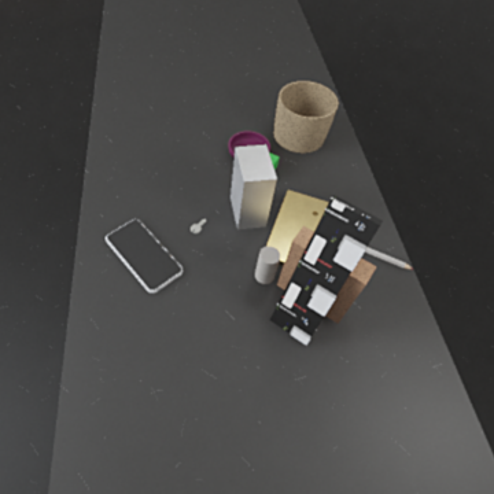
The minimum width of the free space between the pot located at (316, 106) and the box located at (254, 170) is 15.2cm.
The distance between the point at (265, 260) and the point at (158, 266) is 19.2cm.
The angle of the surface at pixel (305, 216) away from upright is 89°.
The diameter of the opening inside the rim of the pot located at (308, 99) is 11.8cm.
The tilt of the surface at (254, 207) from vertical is 0°.
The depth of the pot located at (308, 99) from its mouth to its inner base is 9.1cm.
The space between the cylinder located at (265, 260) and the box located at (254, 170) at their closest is 8.7cm.
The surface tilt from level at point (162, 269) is 0°.
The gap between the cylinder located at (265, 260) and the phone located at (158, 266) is 12.9cm.
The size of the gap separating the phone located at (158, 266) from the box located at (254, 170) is 13.5cm.
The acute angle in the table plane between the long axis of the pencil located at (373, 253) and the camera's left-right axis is 25°.
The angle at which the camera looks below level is 56°.
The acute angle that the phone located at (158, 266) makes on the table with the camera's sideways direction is 47°.
